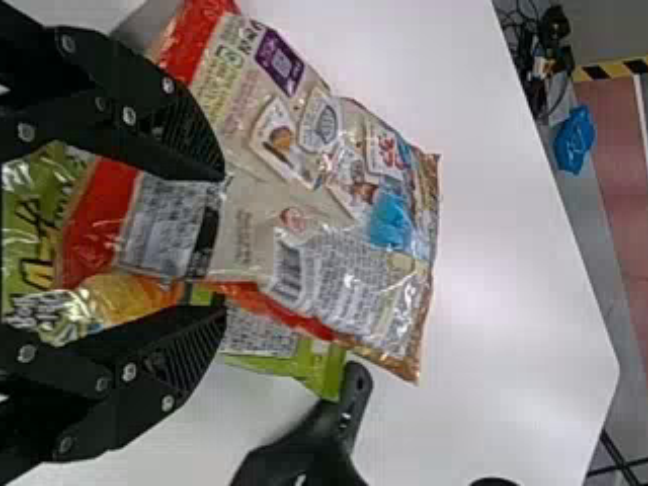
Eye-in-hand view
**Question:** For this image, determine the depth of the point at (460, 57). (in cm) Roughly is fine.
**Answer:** About 42 cm

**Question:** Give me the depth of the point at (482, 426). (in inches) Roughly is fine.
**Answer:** About 22 in

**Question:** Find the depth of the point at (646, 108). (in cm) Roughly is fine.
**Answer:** About 300 cm

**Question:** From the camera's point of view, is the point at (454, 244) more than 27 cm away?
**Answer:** Yes

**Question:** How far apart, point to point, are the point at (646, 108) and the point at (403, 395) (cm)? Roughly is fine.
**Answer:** About 362 cm

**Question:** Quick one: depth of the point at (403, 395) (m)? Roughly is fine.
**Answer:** About 0.46 m

